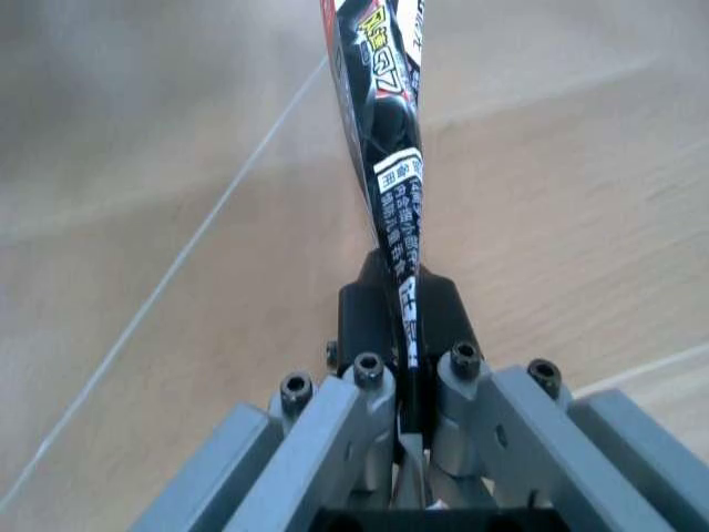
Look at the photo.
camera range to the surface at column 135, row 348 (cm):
17
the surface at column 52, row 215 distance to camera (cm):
21
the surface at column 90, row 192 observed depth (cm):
21
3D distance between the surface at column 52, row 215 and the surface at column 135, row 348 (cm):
9
